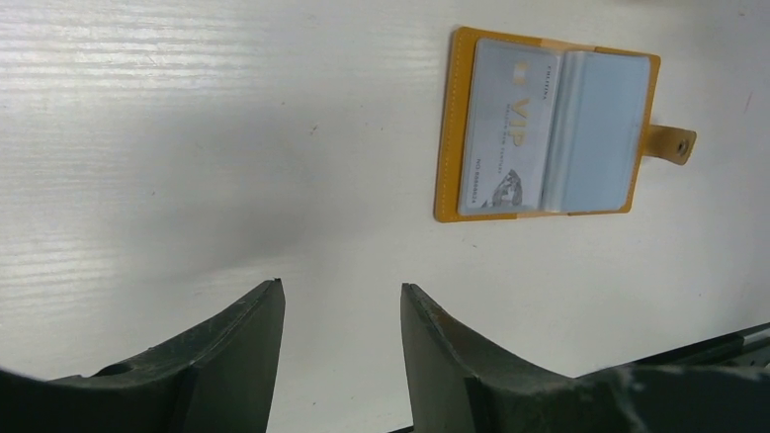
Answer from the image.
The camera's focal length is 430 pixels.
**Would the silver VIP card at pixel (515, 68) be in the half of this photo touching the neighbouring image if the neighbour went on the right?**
yes

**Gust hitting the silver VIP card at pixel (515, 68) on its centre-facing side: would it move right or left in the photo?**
right

